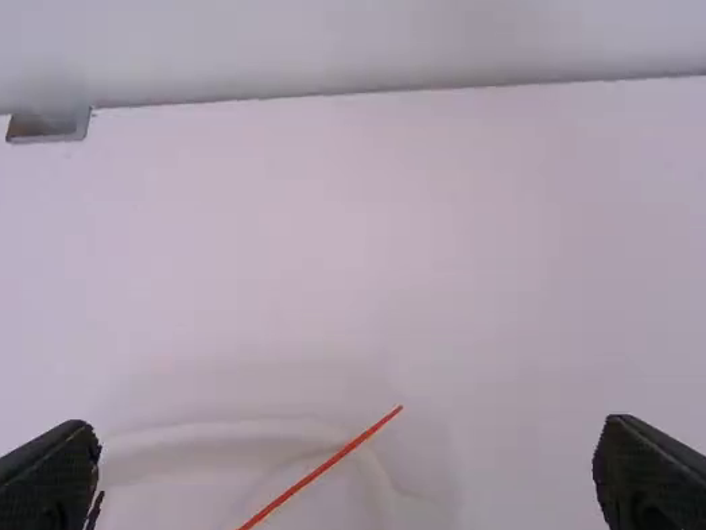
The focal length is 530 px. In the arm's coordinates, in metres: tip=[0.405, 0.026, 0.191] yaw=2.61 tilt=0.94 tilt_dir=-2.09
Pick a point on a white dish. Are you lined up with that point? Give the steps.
White dish: pixel (183, 445)
Spot straight below the gripper: (359, 503)
Error right in the image ≈ -0.094 m
Error up in the image ≈ 0.027 m
Image right, in the arm's axes = (cos(yaw), sin(yaw)) = (cos(2.61), sin(2.61)) = (-0.862, 0.507)
Image up, in the arm's axes = (-sin(yaw), cos(yaw)) = (-0.507, -0.862)
Move = error right × image right + error up × image up = -0.094 × (-0.862, 0.507) + 0.027 × (-0.507, -0.862) = (0.067, -0.071) m
Target = tip + move = (0.405, 0.026) + (0.067, -0.071) = (0.472, -0.045) m
Distance to move = √(0.067² + (-0.071)²) = 0.098 m
Lined up (within 0.02 m)? 0.098 ≥ 0.02, so no
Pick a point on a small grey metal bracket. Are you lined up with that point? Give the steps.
Small grey metal bracket: pixel (50, 127)
Spot straight below the gripper: (359, 503)
Error right in the image ≈ -0.247 m
Error up in the image ≈ 0.276 m
Image right, in the arm's axes = (cos(yaw), sin(yaw)) = (cos(2.61), sin(2.61)) = (-0.862, 0.507)
Image up, in the arm's axes = (-sin(yaw), cos(yaw)) = (-0.507, -0.862)
Move = error right × image right + error up × image up = -0.247 × (-0.862, 0.507) + 0.276 × (-0.507, -0.862) = (0.073, -0.363) m
Target = tip + move = (0.405, 0.026) + (0.073, -0.363) = (0.478, -0.337) m
Distance to move = √(0.073² + (-0.363)²) = 0.370 m
Lined up (within 0.02 m)? 0.370 ≥ 0.02, so no
